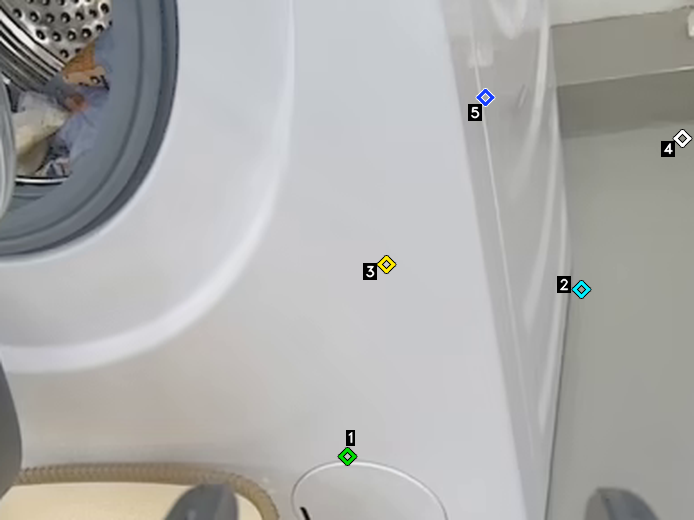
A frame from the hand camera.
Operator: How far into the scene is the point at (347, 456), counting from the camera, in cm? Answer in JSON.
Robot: {"estimate_cm": 53.8}
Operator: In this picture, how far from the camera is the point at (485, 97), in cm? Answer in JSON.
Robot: {"estimate_cm": 44.8}
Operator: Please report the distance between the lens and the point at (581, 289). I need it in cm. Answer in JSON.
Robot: {"estimate_cm": 87.5}
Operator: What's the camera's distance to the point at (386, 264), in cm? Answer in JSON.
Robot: {"estimate_cm": 45.5}
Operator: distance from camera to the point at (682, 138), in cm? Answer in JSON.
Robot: {"estimate_cm": 112.2}
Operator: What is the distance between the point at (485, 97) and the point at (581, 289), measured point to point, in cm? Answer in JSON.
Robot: {"estimate_cm": 47.2}
